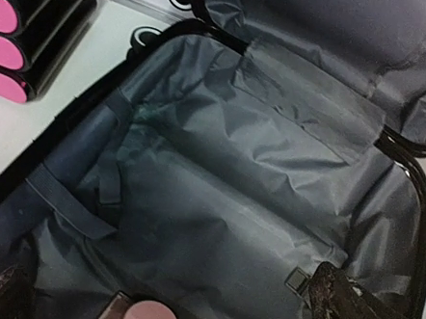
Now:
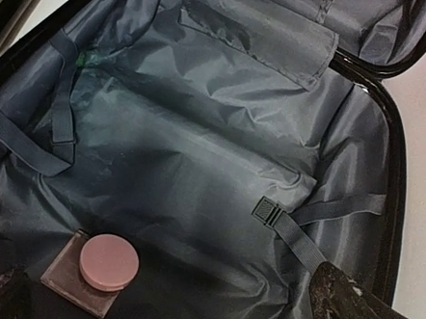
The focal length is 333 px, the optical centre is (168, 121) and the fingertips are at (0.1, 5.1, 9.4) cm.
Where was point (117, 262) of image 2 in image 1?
out of view
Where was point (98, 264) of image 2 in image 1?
out of view
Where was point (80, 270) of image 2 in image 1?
out of view
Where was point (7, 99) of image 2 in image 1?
[58, 162]
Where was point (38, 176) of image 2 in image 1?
[82, 238]
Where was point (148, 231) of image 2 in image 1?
[189, 299]
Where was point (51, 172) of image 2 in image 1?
[97, 235]
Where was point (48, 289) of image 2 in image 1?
out of view
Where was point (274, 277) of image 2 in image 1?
out of view
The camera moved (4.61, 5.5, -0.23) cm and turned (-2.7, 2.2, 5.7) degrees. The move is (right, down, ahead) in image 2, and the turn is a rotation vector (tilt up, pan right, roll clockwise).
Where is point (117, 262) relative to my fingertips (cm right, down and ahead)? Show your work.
Same point in image 1: out of view, so can't triangulate
Depth: about 28.4 cm
Right of the camera: about -4.7 cm
Down from the camera: about 13.0 cm
From the fingertips = (right, down, depth) - fingertips = (-4.7, 13.0, 28.4) - (0.1, 5.1, 9.4) = (-4.8, 7.9, 19.0) cm
Is that point where the fingertips would close? no
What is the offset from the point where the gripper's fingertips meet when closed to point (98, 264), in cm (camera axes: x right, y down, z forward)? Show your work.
Same point in image 1: out of view, so can't triangulate
Depth: about 27.7 cm
Right of the camera: about -6.3 cm
Down from the camera: about 12.9 cm
From the fingertips = (right, down, depth) - fingertips = (-6.3, 12.9, 27.7) - (0.1, 5.1, 9.4) = (-6.4, 7.8, 18.3) cm
Is that point where the fingertips would close? no
